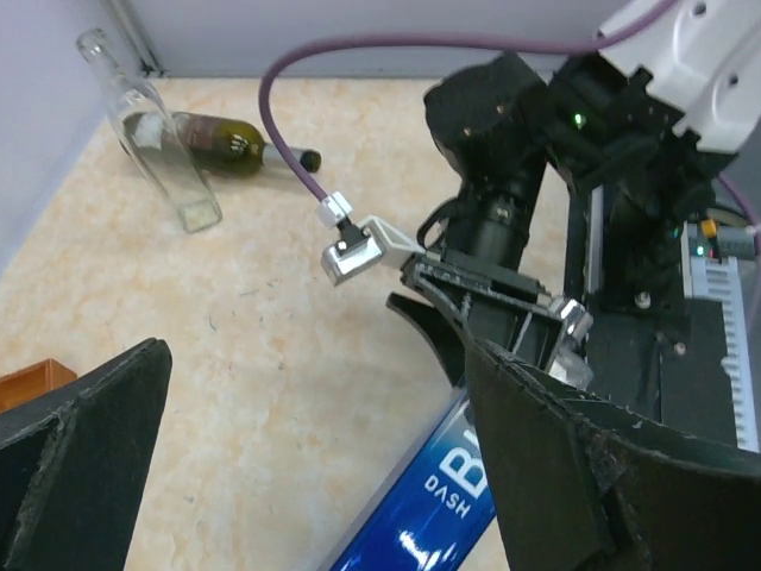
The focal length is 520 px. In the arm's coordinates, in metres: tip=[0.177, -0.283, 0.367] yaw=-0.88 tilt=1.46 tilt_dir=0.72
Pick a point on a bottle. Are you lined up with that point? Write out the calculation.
Bottle: pixel (433, 500)
Where the gripper would land if lowered straight down: (403, 507)
Offset right in the picture: about 0.020 m
Offset up in the picture: about 0.003 m
Picture right, in the arm's axes = (cos(yaw), sin(yaw)) = (cos(-0.88), sin(-0.88)) = (0.637, -0.771)
Picture up, in the arm's axes = (-sin(yaw), cos(yaw)) = (0.771, 0.637)
Move = offset right * picture right + offset up * picture up = 0.020 * (0.637, -0.771) + 0.003 * (0.771, 0.637) = (0.015, -0.014) m
Target = tip + move = (0.177, -0.283) + (0.015, -0.014) = (0.192, -0.297) m
Distance to move = sqrt(0.015^2 + (-0.014)^2) = 0.021 m
Lined up (within 0.02 m)? 0.021 >= 0.02, so no
